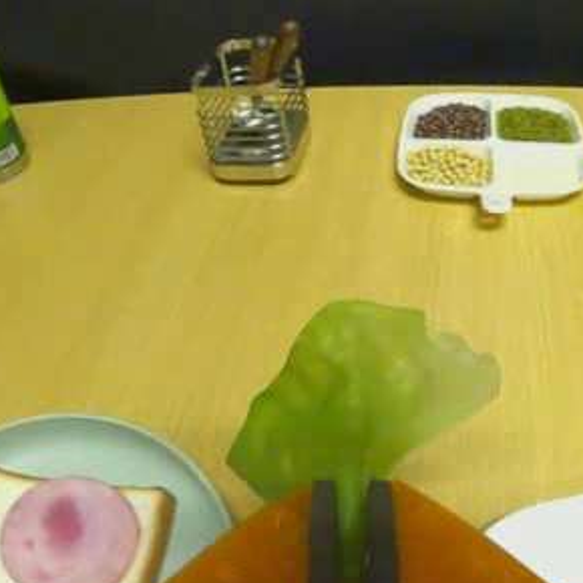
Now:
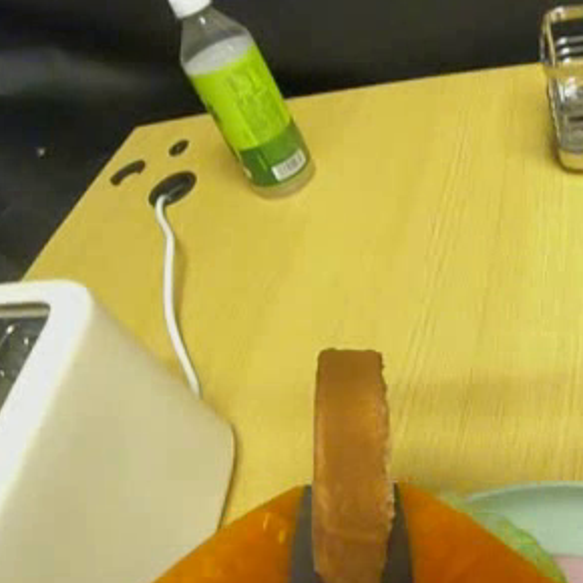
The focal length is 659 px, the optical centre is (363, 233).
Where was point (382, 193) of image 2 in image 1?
[69, 190]
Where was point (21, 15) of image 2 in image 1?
out of view
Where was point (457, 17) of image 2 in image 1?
[180, 40]
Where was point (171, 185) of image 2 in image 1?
out of view
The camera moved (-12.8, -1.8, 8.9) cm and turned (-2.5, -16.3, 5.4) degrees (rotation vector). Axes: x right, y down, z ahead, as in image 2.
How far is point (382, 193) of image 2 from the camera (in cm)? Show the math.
Match in image 1: (69, 190)
Lens distortion: too large to triangulate
Depth by eye ~ 56.0 cm
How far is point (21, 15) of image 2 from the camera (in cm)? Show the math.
Match in image 1: out of view, so can't triangulate
Depth by eye ~ 74.4 cm
